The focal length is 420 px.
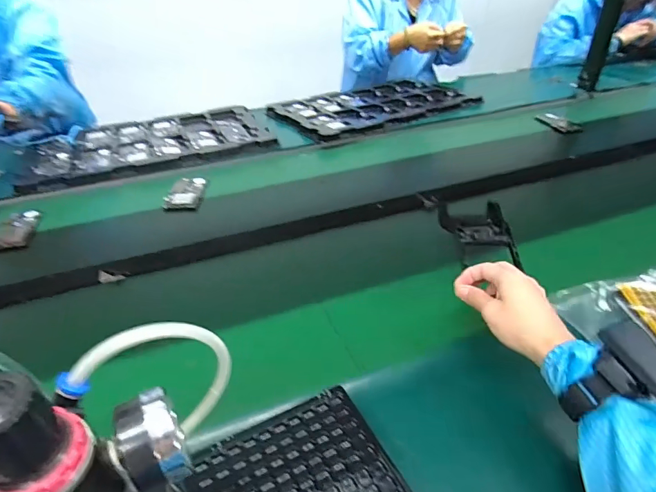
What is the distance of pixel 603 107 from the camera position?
1.320m

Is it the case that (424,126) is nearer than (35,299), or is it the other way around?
(35,299)

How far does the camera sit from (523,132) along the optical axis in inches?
43.19

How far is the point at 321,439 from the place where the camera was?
1.250ft

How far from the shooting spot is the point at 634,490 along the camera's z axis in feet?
1.033

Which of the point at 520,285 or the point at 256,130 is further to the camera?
the point at 256,130

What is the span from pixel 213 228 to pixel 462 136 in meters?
0.693

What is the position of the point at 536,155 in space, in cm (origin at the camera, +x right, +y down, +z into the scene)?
(62.7, -27.3, 130.5)

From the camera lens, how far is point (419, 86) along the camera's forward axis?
4.648ft

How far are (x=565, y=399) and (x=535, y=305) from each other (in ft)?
0.301

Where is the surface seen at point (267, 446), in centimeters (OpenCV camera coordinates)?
(-5.5, 17.8, 37.6)

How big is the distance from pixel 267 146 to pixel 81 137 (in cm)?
48.3

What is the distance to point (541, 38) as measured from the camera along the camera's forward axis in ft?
5.645

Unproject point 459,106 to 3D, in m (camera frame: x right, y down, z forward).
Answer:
(0.368, -0.393, 1.208)

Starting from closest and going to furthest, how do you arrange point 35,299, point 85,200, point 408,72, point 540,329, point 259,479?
point 259,479 → point 540,329 → point 35,299 → point 85,200 → point 408,72

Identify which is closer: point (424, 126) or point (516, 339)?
point (516, 339)

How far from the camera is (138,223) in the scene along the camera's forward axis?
2.549 ft

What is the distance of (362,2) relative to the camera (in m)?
1.473

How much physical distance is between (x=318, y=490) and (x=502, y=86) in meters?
1.540

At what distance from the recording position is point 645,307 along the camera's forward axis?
0.538 metres

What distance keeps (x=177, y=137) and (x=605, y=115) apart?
1.269 m

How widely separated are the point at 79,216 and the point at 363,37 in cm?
109.2

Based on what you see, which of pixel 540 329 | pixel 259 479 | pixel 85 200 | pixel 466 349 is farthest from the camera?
pixel 85 200
